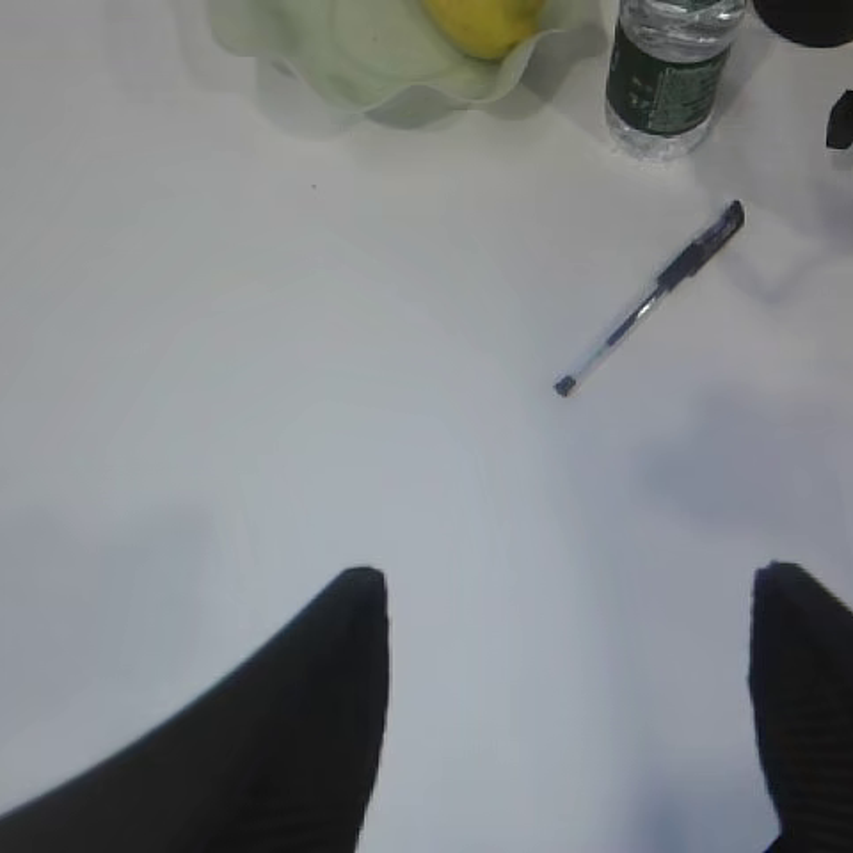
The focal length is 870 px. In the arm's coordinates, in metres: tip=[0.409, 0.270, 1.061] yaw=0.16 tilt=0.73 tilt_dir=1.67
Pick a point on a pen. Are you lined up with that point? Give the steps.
Pen: pixel (704, 247)
Going straight down, the gripper lands at: (519, 694)
Offset right in the picture: about 0.094 m
Offset up in the picture: about 0.229 m
Picture right, in the arm's axes = (cos(yaw), sin(yaw)) = (cos(0.16), sin(0.16)) = (0.987, 0.159)
Picture up, in the arm's axes = (-sin(yaw), cos(yaw)) = (-0.159, 0.987)
Move = offset right * picture right + offset up * picture up = 0.094 * (0.987, 0.159) + 0.229 * (-0.159, 0.987) = (0.056, 0.241) m
Target = tip + move = (0.409, 0.270) + (0.056, 0.241) = (0.465, 0.511) m
Length of the move = sqrt(0.056^2 + 0.241^2) = 0.247 m
Lined up (within 0.02 m)? 0.247 >= 0.02, so no
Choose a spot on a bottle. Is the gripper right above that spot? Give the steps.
Bottle: pixel (672, 43)
Going straight down, the gripper lands at: (519, 694)
Offset right in the picture: about 0.062 m
Offset up in the picture: about 0.290 m
Picture right, in the arm's axes = (cos(yaw), sin(yaw)) = (cos(0.16), sin(0.16)) = (0.987, 0.159)
Picture up, in the arm's axes = (-sin(yaw), cos(yaw)) = (-0.159, 0.987)
Move = offset right * picture right + offset up * picture up = 0.062 * (0.987, 0.159) + 0.290 * (-0.159, 0.987) = (0.015, 0.296) m
Target = tip + move = (0.409, 0.270) + (0.015, 0.296) = (0.424, 0.566) m
Length of the move = sqrt(0.015^2 + 0.296^2) = 0.296 m
Lined up (within 0.02 m)? 0.296 >= 0.02, so no
